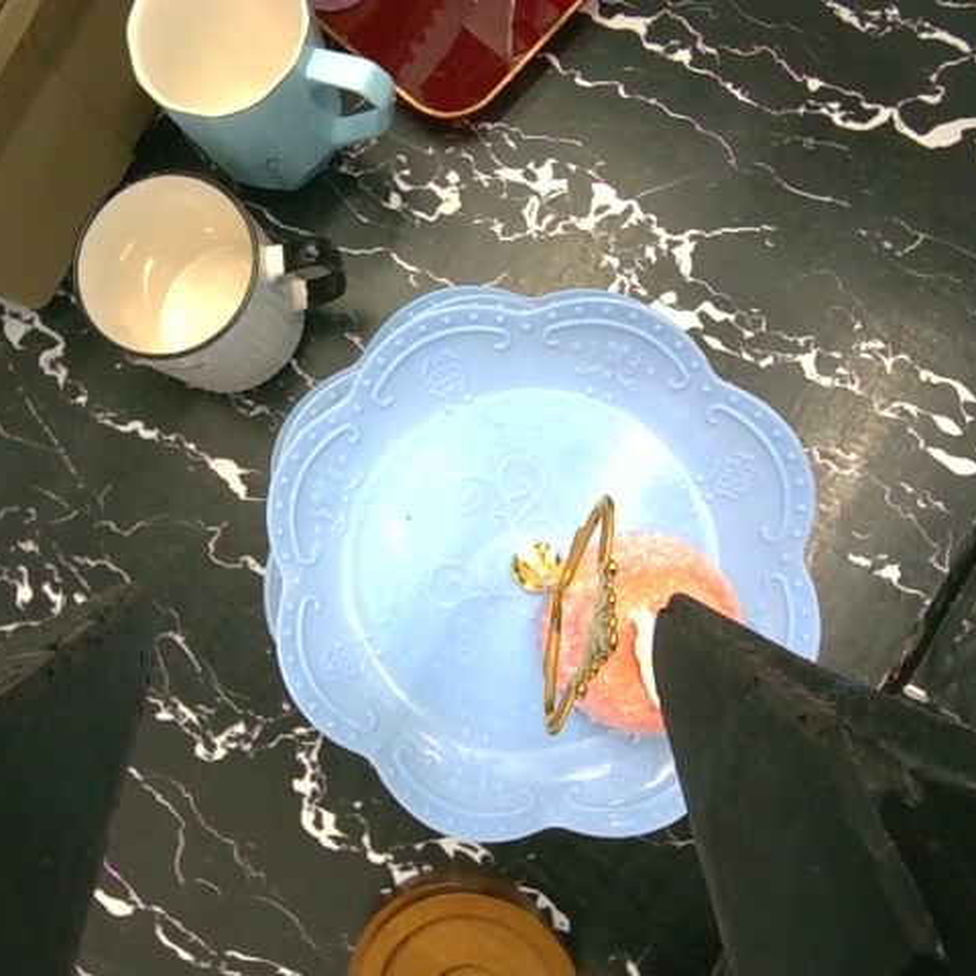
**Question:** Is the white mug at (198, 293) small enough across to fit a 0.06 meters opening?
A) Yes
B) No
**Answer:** B

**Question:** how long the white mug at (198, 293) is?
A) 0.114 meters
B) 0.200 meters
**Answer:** A

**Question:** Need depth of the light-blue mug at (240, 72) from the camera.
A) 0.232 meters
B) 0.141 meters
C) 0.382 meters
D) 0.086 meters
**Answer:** C

